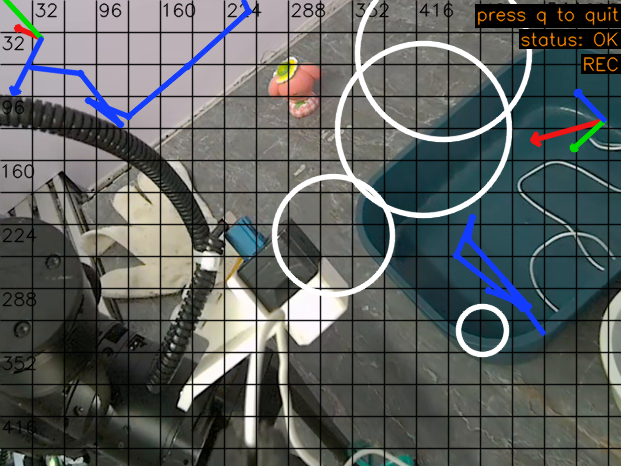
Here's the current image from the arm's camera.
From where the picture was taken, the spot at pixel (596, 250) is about 43.4 centimetres away.
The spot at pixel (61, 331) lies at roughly 20.9 centimetres from the camera.
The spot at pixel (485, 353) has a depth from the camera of 37.7 centimetres.
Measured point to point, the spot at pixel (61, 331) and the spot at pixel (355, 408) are 27.1 centimetres apart.
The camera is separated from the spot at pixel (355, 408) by 43.2 centimetres.
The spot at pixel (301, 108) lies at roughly 59.1 centimetres from the camera.
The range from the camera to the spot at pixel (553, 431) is 39.2 centimetres.
